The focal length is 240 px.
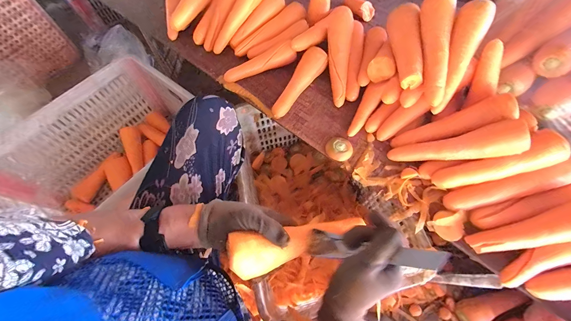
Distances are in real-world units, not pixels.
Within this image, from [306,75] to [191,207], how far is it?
0.376 metres

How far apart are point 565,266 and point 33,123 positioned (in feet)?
3.823

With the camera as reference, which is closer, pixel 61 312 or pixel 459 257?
pixel 61 312

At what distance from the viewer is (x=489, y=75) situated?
429 millimetres

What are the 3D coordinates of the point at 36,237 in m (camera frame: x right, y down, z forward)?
(-0.248, 0.077, 0.240)

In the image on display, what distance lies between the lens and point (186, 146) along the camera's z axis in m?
0.424

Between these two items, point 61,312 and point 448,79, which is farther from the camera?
point 448,79

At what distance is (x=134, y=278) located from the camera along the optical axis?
0.272 meters

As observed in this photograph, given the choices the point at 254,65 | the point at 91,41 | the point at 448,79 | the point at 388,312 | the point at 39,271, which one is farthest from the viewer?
the point at 91,41

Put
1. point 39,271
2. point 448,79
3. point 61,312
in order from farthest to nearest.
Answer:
point 448,79 > point 39,271 > point 61,312

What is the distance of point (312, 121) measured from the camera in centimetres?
54.0

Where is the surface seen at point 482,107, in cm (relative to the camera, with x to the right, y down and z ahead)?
(35.0, -9.4, 42.8)

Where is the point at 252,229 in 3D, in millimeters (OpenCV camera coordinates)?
(-44, 92, 323)

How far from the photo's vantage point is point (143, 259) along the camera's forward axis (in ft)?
1.006

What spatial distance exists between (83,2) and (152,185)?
1.132 m

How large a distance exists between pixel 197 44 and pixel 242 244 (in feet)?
1.752

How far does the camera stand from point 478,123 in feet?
1.381

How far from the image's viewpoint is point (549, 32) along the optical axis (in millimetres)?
419

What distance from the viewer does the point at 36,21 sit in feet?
2.983

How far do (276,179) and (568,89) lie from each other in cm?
66.7

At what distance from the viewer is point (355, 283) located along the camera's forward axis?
0.280 meters

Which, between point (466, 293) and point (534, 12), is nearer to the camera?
point (534, 12)

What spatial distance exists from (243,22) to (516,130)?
59.4cm
